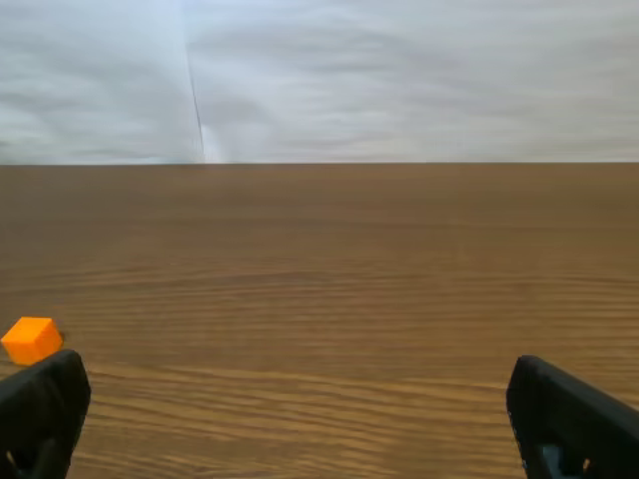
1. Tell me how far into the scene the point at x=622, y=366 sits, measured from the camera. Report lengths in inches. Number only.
12.5
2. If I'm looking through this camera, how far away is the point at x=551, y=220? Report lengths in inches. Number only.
19.2
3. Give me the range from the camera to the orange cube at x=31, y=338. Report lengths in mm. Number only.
314
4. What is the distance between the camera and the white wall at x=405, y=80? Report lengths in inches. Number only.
22.4
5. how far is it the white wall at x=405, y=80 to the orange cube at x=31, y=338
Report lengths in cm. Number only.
49.9
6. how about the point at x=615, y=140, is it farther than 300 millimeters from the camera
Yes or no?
yes
